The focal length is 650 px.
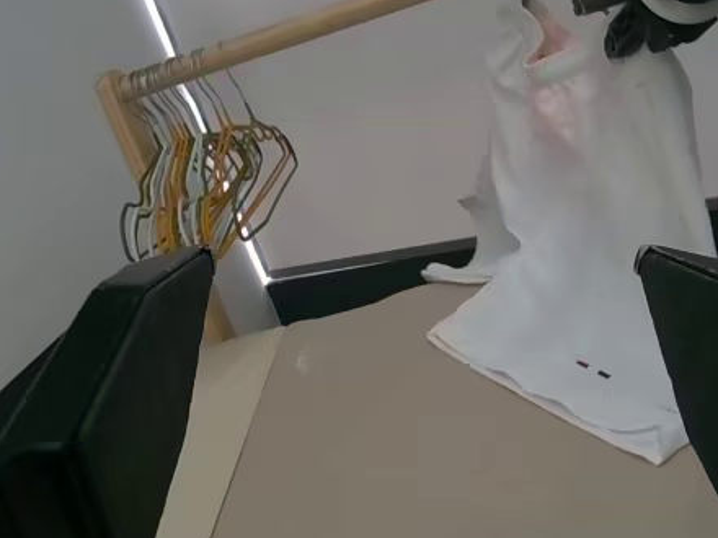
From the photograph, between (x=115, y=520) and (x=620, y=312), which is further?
(x=620, y=312)

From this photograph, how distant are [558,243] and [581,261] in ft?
0.100

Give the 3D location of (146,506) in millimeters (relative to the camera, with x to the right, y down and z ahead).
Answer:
(-25, 28, 76)

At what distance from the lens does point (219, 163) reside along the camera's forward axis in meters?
0.705

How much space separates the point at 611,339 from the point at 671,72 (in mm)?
228

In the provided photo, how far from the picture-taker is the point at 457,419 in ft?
1.665

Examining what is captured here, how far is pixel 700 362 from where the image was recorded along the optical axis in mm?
87

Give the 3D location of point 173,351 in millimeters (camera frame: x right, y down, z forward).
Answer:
(-24, 11, 84)

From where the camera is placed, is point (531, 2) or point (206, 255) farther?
point (531, 2)

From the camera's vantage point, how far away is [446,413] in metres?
0.519

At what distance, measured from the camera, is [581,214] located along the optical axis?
609 mm

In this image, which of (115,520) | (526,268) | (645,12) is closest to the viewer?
(115,520)

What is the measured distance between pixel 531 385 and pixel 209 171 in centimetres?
39.8

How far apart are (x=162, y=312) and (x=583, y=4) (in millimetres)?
489

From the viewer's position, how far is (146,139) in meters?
0.719

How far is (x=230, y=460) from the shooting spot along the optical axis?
1.825 feet

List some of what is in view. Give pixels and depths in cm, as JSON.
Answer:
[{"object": "shorts", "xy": [578, 250], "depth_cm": 61.4}, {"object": "wooden rail", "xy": [366, 7], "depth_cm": 68.5}]

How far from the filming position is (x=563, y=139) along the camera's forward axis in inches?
23.50
